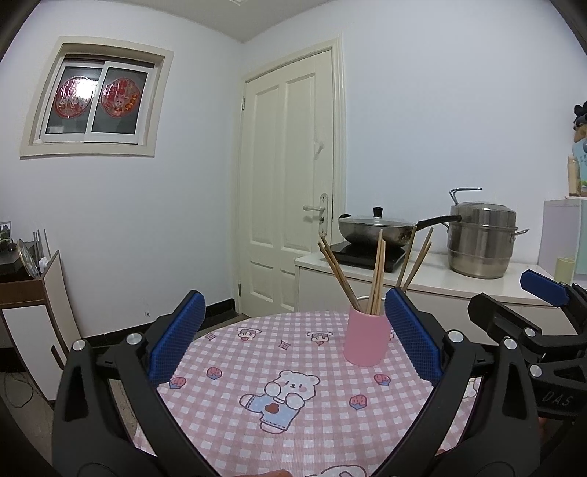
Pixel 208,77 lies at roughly 57.1in from the camera.
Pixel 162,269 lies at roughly 53.4in from the camera.
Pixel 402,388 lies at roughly 10.1in from the camera.
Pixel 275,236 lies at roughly 59.8in from the camera.
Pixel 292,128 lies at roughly 54.0in from the camera.
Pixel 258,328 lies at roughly 17.9in from the camera.
